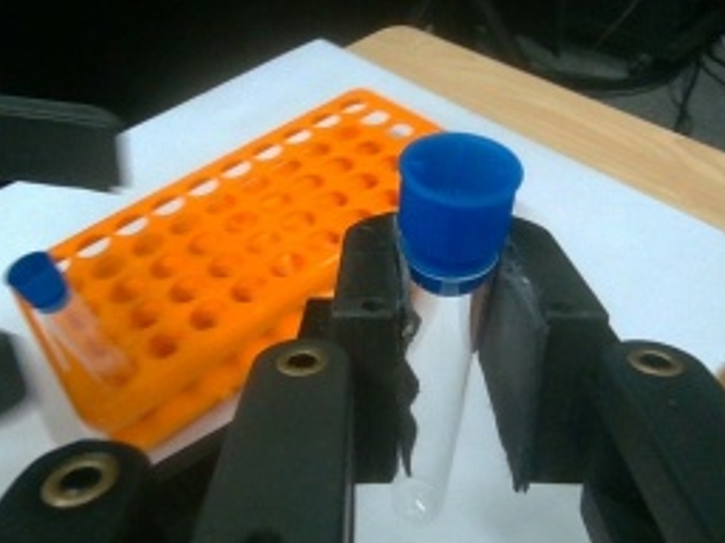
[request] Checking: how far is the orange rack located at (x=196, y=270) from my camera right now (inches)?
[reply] 12.0 inches.
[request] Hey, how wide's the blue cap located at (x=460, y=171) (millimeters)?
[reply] 12 millimeters.
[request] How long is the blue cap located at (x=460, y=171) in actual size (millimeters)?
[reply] 19 millimeters.
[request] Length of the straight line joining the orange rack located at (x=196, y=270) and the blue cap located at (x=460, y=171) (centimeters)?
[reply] 25.8 centimeters.
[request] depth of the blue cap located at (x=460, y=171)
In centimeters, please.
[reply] 6.8 centimeters.
